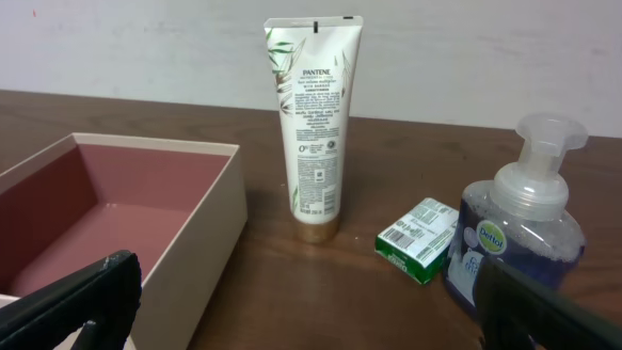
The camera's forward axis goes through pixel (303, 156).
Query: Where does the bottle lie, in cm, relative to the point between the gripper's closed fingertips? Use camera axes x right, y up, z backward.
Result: (13.6, -1.0, -12.2)
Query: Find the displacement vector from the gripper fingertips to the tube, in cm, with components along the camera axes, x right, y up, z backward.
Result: (0.7, 12.3, -17.2)
